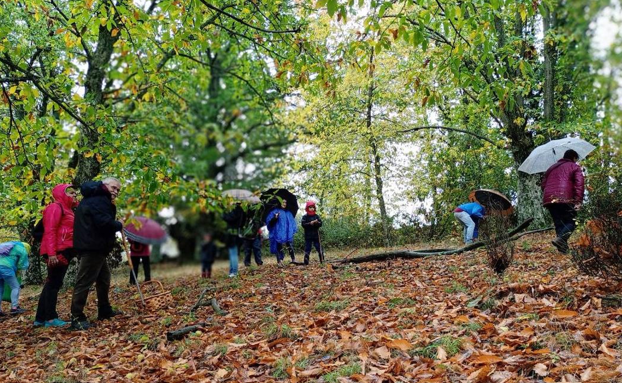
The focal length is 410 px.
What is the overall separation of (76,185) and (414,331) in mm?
6596

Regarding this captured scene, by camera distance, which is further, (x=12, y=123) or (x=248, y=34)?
(x=248, y=34)

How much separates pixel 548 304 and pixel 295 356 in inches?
101

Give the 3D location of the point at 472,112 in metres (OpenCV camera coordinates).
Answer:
(4.97, -2.44, 12.34)

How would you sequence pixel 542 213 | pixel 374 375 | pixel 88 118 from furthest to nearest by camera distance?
pixel 542 213 > pixel 88 118 > pixel 374 375

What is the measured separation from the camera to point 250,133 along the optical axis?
1.28 m

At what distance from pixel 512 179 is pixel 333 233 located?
7276 millimetres

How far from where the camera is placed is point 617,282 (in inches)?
161

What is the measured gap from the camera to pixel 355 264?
328 inches

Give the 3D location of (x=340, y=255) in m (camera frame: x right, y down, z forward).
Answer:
(0.86, 1.88, 11.90)

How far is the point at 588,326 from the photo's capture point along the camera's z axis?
3359 millimetres

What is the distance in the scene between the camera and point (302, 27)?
4964 mm

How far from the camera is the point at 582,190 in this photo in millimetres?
5435

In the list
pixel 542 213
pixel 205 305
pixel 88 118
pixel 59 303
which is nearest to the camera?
pixel 88 118

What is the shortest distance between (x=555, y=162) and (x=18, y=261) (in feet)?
29.1

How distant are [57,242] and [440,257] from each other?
646 cm

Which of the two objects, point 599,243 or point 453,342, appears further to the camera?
point 599,243

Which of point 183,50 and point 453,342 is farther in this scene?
point 183,50

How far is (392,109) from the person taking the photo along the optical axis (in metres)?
14.5

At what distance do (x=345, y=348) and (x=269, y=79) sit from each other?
2.90m

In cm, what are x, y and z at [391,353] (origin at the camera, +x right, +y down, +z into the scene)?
(68, 136, 341)

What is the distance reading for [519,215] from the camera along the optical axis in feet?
35.8

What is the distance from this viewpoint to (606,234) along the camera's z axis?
13.1 ft
